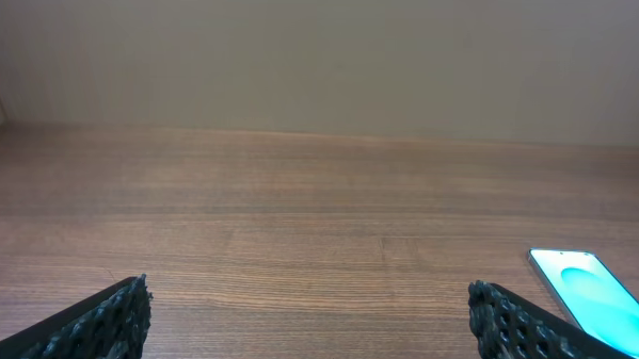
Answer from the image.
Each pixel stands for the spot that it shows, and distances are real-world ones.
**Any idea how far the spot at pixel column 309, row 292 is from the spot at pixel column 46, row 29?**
60.7 cm.

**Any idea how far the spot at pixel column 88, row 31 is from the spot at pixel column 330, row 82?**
40.6 cm.

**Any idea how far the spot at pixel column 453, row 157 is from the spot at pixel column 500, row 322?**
52.8 cm.

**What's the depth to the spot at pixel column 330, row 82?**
59.2 cm.

